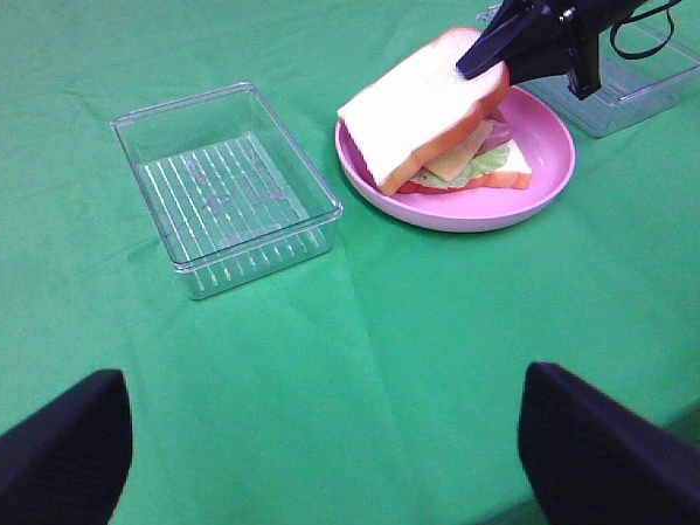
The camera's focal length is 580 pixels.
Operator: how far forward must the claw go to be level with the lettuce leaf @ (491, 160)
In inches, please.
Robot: 15.7in
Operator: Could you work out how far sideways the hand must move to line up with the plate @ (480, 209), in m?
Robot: Right by 0.141m
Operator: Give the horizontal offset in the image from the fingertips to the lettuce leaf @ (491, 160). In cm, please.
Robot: Right by 15.3cm
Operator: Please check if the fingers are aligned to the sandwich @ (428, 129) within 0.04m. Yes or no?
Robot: No
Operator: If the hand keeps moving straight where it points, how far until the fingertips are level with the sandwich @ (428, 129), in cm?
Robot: 36.8cm
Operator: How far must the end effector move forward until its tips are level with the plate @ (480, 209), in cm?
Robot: 37.5cm
